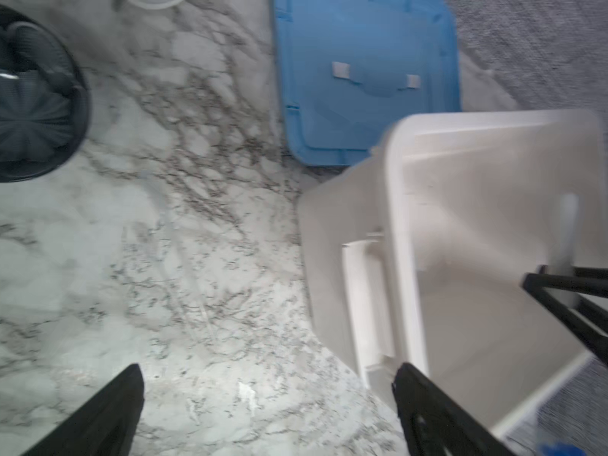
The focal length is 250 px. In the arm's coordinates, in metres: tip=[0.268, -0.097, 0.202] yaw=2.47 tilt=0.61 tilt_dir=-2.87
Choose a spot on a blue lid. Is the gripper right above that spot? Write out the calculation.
Blue lid: pixel (369, 68)
Spot straight below the gripper: (194, 286)
Offset right in the picture ≈ 0.240 m
Offset up in the picture ≈ 0.277 m
Picture right, in the arm's axes = (cos(yaw), sin(yaw)) = (cos(2.47), sin(2.47)) = (-0.783, 0.622)
Picture up, in the arm's axes = (-sin(yaw), cos(yaw)) = (-0.622, -0.783)
Move = offset right × picture right + offset up × picture up = 0.240 × (-0.783, 0.622) + 0.277 × (-0.622, -0.783) = (-0.360, -0.068) m
Goal = tip + move = (0.268, -0.097) + (-0.360, -0.068) = (-0.092, -0.165) m
Length of the move = √((-0.360)² + (-0.068)²) = 0.366 m
Lined up (within 0.02 m)? 0.366 ≥ 0.02, so no
